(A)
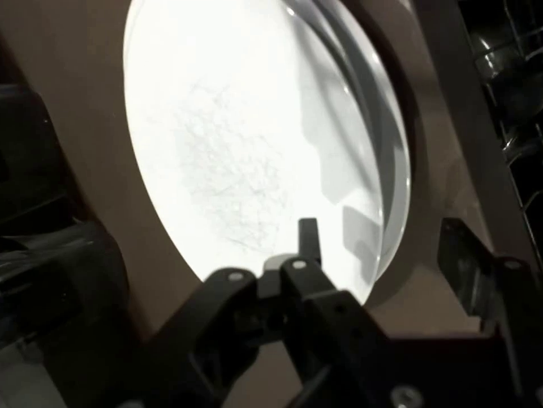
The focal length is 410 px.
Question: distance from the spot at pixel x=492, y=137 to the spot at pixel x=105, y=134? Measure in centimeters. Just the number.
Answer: 35

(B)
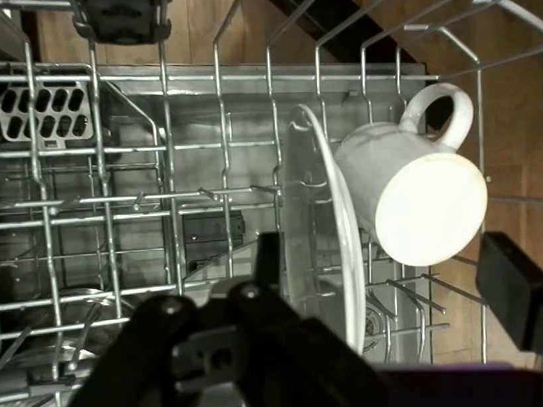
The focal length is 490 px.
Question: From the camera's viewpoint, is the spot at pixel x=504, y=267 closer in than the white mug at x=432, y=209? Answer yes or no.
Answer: Yes.

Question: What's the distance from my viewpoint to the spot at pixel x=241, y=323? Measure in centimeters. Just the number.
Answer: 11

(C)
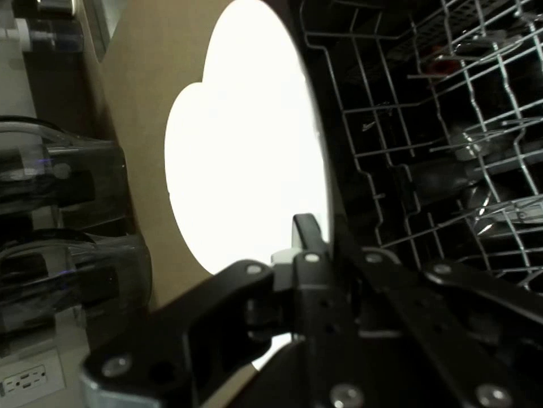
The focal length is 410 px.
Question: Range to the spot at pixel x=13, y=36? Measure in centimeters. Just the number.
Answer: 80

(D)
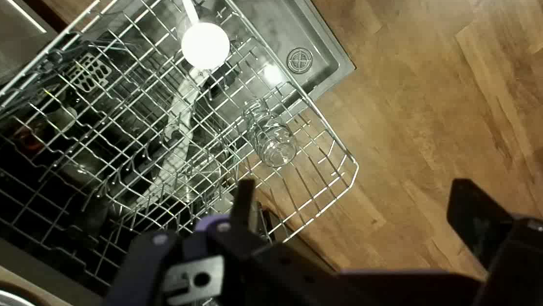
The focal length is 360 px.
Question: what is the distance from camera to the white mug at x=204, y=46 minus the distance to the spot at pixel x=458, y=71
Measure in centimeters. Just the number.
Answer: -89

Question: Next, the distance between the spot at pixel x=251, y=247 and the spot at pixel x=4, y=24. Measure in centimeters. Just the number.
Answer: 112

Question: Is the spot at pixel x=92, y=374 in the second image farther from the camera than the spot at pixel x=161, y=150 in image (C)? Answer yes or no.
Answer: No.

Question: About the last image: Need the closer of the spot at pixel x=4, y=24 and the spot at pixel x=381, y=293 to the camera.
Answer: spot at pixel x=381, y=293

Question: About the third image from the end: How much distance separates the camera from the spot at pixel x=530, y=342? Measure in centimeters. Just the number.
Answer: 13

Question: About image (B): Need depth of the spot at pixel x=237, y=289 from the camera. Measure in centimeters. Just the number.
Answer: 12

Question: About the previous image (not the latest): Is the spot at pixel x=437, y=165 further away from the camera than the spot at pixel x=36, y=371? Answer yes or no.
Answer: No.

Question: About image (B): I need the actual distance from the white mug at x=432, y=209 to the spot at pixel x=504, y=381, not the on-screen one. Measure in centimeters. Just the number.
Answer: 24

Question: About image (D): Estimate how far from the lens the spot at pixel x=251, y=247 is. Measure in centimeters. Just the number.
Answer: 10

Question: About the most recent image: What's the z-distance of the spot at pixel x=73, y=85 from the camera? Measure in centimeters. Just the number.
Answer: 75

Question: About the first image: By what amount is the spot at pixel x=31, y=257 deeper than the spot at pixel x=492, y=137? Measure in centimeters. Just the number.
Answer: 28

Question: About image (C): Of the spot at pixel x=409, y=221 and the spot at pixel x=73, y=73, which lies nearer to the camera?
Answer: spot at pixel x=409, y=221

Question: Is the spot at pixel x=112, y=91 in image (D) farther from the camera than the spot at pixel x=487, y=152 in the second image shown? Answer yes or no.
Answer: No.

